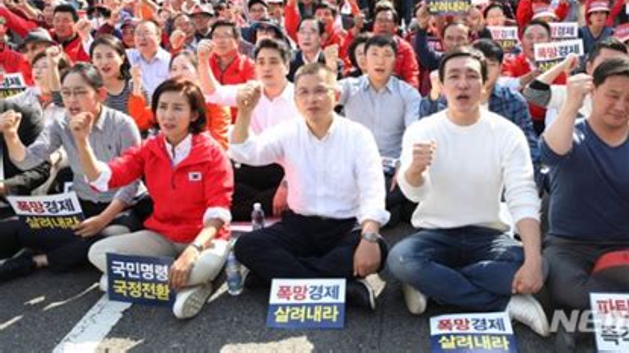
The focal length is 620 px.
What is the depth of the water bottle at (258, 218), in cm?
412.1
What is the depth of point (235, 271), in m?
3.75
